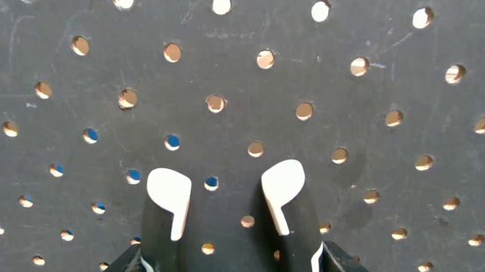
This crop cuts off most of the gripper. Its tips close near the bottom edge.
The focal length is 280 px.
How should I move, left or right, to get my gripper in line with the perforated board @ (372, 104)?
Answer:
Right
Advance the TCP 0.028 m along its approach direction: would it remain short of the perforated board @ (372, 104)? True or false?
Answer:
False
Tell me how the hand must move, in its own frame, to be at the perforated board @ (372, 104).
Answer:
Right: 0.041 m, up: 0.052 m, forward: 0.012 m
